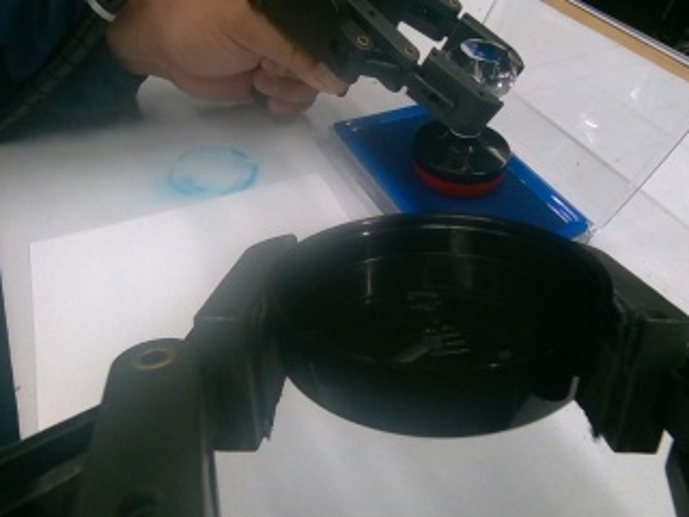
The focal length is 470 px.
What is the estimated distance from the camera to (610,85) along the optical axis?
0.234 metres

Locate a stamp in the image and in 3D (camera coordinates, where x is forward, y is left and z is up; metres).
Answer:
[463,151], at (0.235, -0.061, 0.055)

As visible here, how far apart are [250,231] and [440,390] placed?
0.595ft

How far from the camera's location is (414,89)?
21.2 centimetres

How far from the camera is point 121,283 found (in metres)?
0.217

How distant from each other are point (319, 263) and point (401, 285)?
0.99 inches

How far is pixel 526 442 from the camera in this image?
0.171 m

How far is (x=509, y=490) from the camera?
0.160 m

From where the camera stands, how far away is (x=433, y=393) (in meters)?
0.073

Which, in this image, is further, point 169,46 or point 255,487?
point 169,46

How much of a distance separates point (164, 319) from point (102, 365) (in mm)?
28

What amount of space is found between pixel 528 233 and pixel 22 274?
21.6 cm

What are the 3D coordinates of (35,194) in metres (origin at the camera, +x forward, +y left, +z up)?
(0.253, 0.159, 0.033)

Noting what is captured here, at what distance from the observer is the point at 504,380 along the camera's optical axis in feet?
0.239

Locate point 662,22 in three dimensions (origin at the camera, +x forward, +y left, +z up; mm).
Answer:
(1399, -1008, 750)

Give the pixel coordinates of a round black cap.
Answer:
[442,324]

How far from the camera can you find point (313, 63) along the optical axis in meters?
0.225

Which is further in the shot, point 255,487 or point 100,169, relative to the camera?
point 100,169
